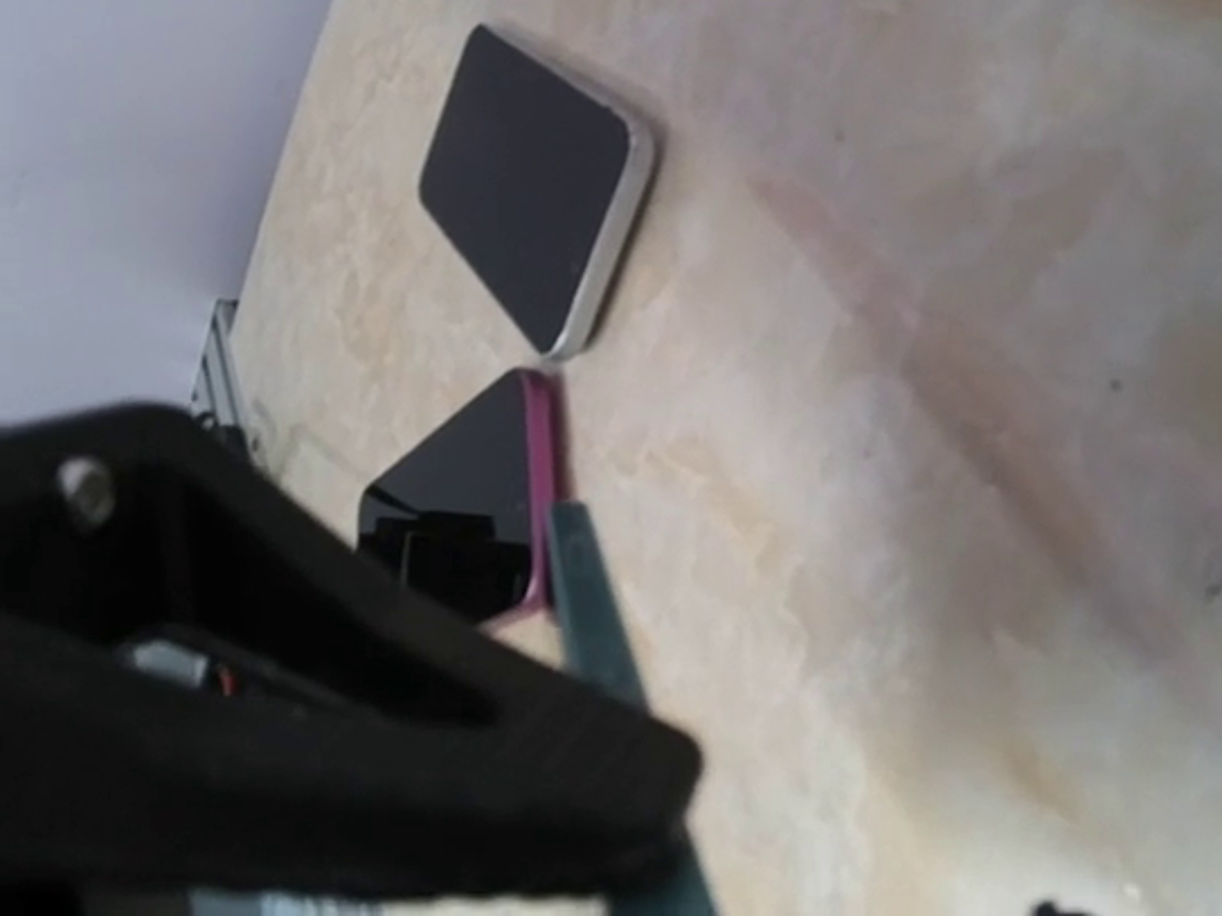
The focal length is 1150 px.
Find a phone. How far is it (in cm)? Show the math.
Location: (536, 178)
Edge pixels: (490, 290), (573, 73)
Apparent size = √((573 − 490)² + (290 − 73)²) = 232 px
Real size ≈ 7.1 cm
Distance from the camera = focal length × real size / apparent size = 1150 × 7.1 / 232 = 35.2 cm
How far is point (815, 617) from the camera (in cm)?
23.1
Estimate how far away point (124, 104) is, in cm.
61.0
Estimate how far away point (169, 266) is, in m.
0.680
